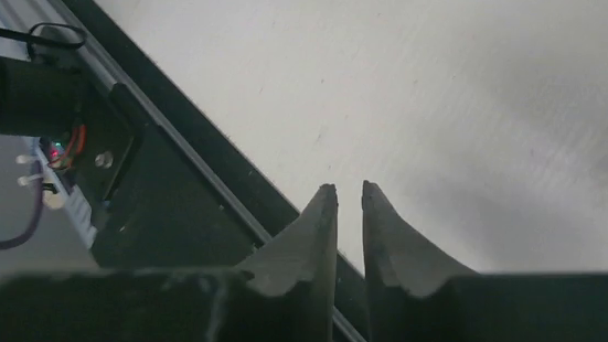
<question>Tell the distance of the fingers tips to the black rail at (201, 163). Use centimeters. Round it. Format: JSON</question>
<answer>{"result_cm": 20}</answer>
